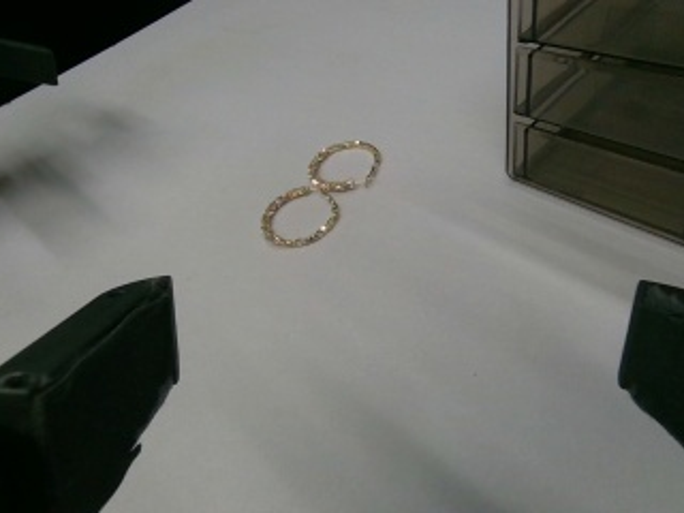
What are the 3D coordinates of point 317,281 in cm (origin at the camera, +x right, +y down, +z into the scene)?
(-1.2, 1.2, 22.4)

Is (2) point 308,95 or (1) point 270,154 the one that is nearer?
(1) point 270,154

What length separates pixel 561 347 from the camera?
0.560 ft

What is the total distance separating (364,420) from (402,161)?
14.9cm

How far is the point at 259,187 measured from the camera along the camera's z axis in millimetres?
286

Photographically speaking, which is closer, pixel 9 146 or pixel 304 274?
pixel 304 274

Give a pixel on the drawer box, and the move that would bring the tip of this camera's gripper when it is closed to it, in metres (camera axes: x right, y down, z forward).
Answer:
(676, 116), offset (0.103, -0.054, 0.043)

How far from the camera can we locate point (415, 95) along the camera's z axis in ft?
1.000

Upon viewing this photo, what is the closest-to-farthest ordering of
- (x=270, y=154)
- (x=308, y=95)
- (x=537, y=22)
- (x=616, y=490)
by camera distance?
(x=616, y=490), (x=537, y=22), (x=270, y=154), (x=308, y=95)

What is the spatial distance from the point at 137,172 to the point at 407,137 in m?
0.198

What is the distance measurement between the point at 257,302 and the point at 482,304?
105mm

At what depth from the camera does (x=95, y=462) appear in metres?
0.065

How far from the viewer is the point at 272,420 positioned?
0.185m

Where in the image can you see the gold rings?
[321, 193]

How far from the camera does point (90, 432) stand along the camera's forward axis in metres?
0.064

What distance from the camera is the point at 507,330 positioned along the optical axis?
0.181 metres

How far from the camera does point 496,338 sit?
18.0 cm

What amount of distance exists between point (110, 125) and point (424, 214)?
312 mm

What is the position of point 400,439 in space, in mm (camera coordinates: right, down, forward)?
(21, 66, 166)
